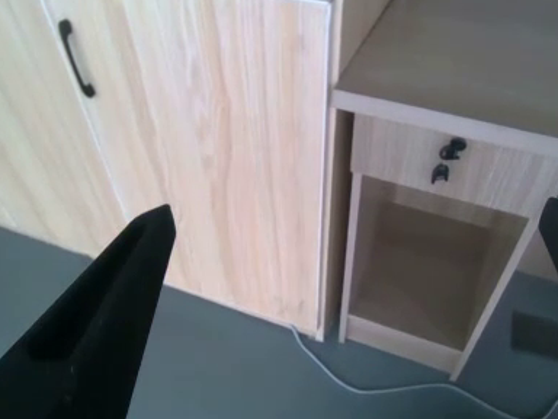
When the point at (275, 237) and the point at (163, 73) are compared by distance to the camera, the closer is the point at (163, 73).
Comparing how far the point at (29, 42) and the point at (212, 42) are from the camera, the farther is the point at (29, 42).
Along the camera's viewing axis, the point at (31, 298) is 111.3 centimeters out.
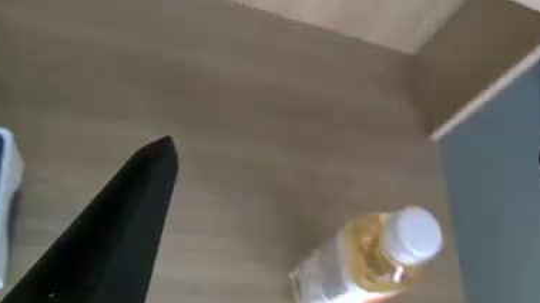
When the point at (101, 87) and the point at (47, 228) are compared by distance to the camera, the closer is the point at (47, 228).
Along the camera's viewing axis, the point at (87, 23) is 48.6 centimeters out.
